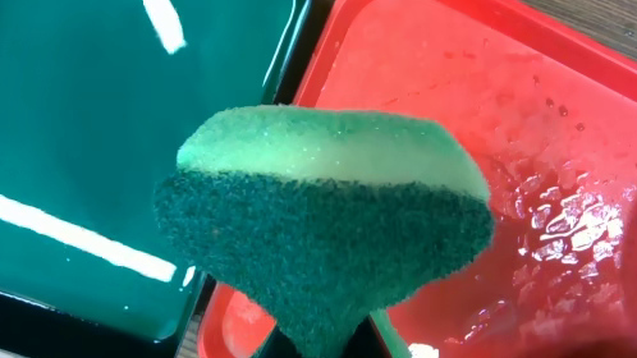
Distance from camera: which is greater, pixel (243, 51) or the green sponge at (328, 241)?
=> pixel (243, 51)
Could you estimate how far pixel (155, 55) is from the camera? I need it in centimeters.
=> Depth: 24.0 cm.
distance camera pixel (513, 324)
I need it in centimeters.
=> I'd say 29.1 cm.
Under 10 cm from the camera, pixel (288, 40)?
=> no
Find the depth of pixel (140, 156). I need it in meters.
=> It's 0.256 m away.
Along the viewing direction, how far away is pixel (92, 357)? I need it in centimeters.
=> Depth: 26.5 cm.
